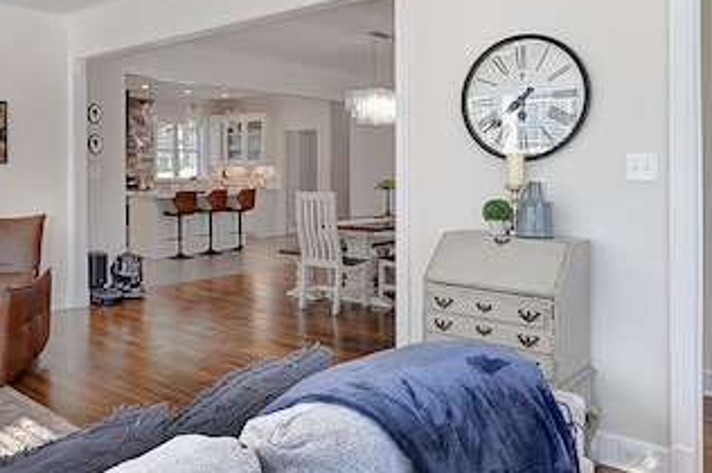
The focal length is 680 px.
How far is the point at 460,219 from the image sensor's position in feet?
11.4

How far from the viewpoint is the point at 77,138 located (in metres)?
5.75

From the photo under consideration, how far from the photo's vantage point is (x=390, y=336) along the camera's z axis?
525cm

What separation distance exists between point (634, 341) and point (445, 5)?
177 cm

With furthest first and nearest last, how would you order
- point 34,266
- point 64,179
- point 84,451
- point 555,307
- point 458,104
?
1. point 64,179
2. point 34,266
3. point 458,104
4. point 555,307
5. point 84,451

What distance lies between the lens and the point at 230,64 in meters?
7.85

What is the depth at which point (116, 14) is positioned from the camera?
17.0 feet

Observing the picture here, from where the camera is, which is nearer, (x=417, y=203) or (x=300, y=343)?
(x=417, y=203)

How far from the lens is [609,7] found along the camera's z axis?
118 inches

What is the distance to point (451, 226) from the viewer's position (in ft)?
11.5

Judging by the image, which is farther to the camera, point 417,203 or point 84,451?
point 417,203

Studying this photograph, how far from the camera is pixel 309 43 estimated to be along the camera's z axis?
23.7 ft

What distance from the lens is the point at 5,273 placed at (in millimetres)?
4314

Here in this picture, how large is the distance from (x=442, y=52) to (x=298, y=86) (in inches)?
232

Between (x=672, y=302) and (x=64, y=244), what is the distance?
4803 mm

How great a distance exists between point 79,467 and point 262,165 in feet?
36.2

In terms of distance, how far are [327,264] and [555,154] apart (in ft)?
10.2

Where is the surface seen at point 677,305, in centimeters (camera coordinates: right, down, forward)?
(126, 25, 295)

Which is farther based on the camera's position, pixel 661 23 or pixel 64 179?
pixel 64 179

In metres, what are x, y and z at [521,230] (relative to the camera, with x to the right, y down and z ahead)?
(0.71, -0.04, 3.12)

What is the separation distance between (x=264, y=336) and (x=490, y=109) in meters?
2.59

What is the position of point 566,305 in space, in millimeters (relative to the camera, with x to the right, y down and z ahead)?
(824, 259, 2910)

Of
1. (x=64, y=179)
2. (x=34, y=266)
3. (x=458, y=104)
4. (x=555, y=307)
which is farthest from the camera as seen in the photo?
(x=64, y=179)
